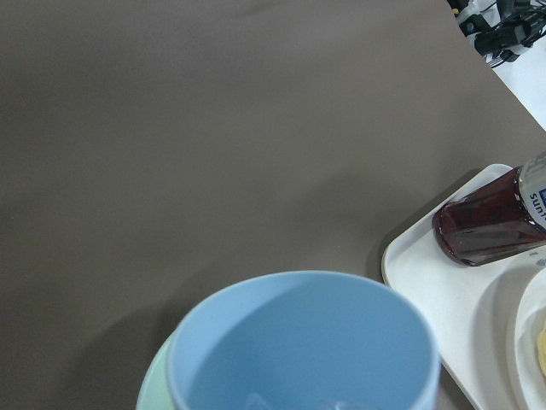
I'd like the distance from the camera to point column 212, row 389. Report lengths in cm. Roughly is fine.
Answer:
15 centimeters
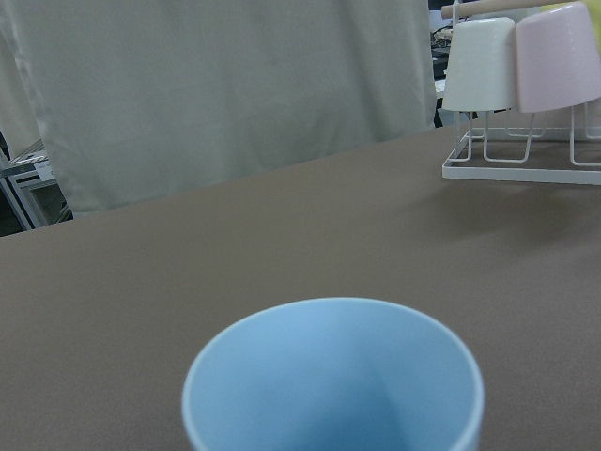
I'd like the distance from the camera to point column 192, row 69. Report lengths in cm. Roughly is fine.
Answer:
111 centimeters
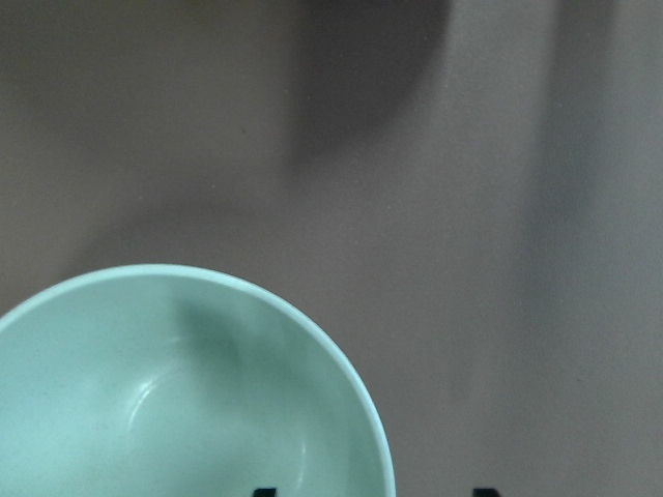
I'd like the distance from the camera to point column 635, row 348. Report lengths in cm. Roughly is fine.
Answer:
20 centimeters
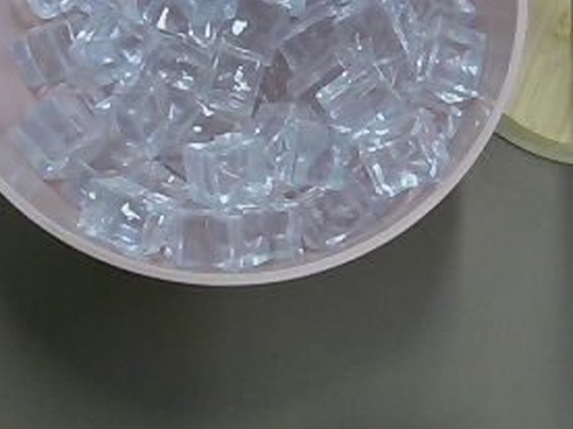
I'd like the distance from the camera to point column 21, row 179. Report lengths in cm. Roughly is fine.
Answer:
32 centimeters
